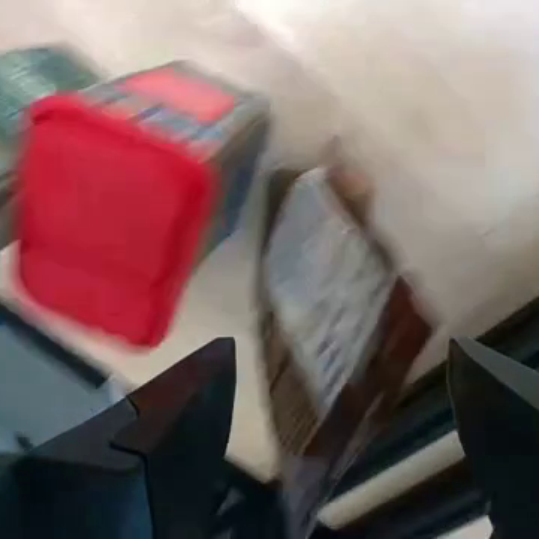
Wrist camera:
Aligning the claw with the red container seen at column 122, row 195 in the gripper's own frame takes 2.1 inches to the left and 1.2 inches up.
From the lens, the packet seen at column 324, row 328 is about 4.6 inches away.
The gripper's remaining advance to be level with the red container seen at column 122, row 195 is 0.9 inches.
